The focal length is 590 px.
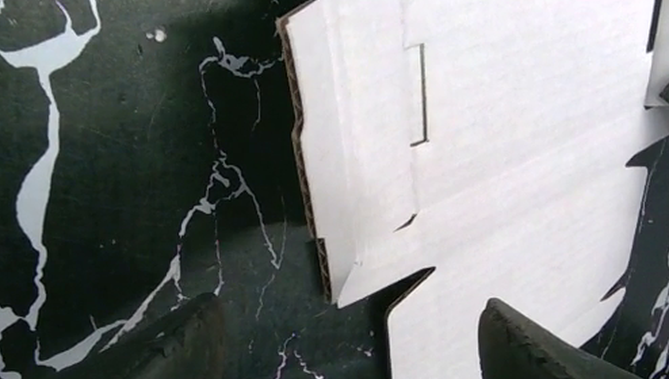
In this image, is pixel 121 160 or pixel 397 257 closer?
pixel 121 160

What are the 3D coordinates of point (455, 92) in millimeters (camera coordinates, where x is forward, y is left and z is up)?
(186, -38, 30)

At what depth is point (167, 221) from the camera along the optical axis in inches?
6.11

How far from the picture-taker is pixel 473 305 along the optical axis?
23.4cm

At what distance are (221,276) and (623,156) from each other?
0.190 meters

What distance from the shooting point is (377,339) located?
21.4cm

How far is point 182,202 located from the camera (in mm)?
156

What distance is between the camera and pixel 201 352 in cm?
12.7

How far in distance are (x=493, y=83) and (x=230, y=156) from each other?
9.1cm

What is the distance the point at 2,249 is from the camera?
13.5 centimetres

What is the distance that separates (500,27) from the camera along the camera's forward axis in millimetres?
187

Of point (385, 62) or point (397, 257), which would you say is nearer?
point (385, 62)

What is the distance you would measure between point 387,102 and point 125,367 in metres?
0.106

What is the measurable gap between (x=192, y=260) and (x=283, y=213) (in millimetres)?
30

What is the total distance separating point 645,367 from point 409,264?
0.264 m

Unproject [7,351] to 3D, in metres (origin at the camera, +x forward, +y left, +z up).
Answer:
(0.141, 0.079, -0.039)

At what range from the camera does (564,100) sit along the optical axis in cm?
21.8

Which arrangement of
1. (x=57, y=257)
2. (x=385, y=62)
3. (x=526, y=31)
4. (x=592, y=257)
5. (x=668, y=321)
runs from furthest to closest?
(x=668, y=321)
(x=592, y=257)
(x=526, y=31)
(x=385, y=62)
(x=57, y=257)

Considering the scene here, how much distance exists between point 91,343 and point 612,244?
0.244 m

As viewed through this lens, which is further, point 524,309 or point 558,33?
point 524,309

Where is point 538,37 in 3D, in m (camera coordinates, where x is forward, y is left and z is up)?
(0.199, -0.069, 0.051)

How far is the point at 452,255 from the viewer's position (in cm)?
21.4

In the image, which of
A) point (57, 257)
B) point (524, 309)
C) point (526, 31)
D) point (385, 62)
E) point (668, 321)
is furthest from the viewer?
point (668, 321)
